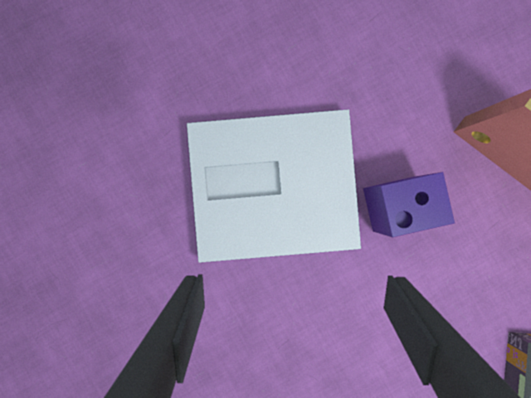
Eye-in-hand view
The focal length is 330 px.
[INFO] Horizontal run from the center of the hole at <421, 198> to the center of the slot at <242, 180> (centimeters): 18
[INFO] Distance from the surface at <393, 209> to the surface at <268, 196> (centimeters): 13
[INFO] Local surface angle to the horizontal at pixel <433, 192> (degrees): 0
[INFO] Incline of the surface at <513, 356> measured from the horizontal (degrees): 90
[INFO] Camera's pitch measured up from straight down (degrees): 0
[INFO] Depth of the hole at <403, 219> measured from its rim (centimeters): 1
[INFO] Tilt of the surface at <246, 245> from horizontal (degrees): 0
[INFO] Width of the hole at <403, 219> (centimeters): 2
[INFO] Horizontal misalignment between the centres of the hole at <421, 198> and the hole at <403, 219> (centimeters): 3
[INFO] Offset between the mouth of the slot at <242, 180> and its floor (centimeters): 1
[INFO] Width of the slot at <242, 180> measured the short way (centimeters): 4
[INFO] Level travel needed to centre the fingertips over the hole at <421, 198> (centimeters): 15
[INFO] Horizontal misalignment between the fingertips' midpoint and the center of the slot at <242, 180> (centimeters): 7
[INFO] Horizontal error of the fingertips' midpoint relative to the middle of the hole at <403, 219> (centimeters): 13
